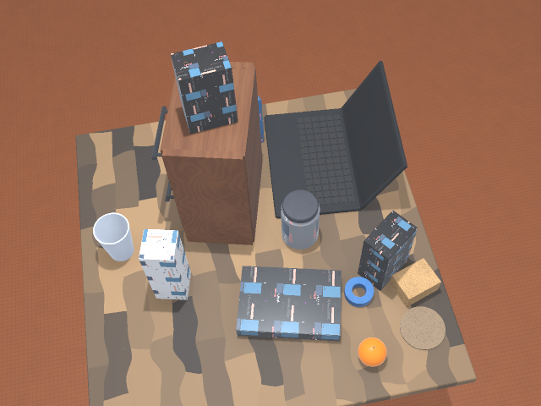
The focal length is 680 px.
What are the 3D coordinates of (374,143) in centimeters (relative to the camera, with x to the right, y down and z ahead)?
(24.4, -14.0, 159.0)

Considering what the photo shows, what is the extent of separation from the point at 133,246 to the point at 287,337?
417 millimetres

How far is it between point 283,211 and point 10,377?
4.321ft

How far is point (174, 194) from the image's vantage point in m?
1.404

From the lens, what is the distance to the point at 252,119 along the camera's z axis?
1383mm

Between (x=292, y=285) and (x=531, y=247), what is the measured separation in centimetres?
131.0

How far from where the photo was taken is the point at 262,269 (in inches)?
59.32

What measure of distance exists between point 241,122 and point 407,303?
0.537m

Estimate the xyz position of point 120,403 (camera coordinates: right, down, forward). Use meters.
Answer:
(-0.310, 0.413, 1.401)

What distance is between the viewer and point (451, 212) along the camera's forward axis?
2523 mm

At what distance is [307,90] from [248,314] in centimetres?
157.3

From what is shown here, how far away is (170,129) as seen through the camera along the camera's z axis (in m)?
1.315

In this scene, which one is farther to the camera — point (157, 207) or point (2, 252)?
point (2, 252)

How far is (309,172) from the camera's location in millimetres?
1662

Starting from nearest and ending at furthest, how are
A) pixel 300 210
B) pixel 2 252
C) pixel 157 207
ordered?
pixel 300 210 < pixel 157 207 < pixel 2 252

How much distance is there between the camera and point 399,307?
1.488 m

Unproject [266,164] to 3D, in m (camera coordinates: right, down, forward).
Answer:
(-0.009, -0.096, 1.692)

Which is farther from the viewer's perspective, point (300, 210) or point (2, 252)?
point (2, 252)

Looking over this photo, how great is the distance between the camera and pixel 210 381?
1.417 m

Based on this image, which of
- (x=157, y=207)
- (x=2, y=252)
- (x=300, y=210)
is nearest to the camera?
(x=300, y=210)

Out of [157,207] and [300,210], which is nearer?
[300,210]

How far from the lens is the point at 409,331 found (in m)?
1.455

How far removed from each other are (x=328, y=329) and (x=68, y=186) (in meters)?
1.543
